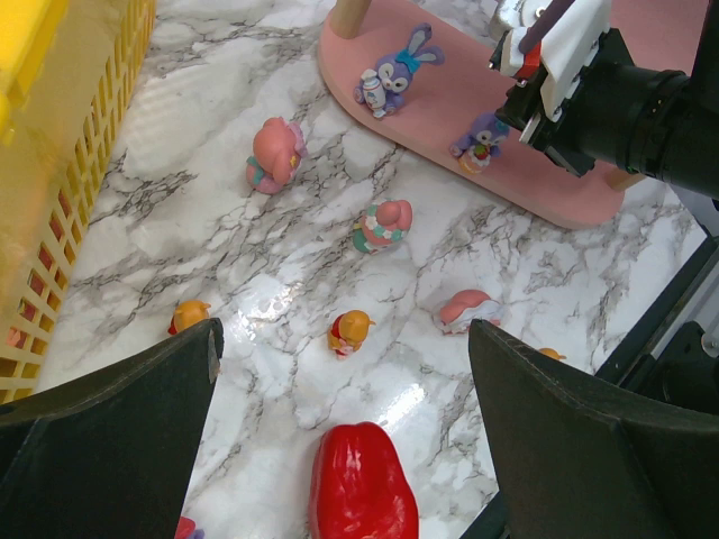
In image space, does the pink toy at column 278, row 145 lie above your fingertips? yes
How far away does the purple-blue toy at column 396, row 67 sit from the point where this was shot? 38.6 cm
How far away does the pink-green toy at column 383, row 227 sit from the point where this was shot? 36.4 cm
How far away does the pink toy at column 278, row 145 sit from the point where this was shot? 34.9 cm
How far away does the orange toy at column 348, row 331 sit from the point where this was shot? 33.9 cm
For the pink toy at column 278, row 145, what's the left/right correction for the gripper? left 6.1 cm
